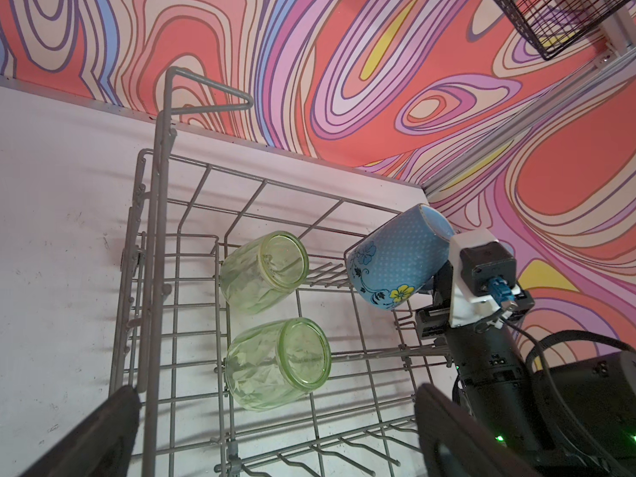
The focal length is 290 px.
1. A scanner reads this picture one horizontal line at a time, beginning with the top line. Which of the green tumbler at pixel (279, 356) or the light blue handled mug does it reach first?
the light blue handled mug
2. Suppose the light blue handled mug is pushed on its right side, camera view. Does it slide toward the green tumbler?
yes
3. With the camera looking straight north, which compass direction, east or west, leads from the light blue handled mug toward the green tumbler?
west
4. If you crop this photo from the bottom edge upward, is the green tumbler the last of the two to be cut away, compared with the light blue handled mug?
no
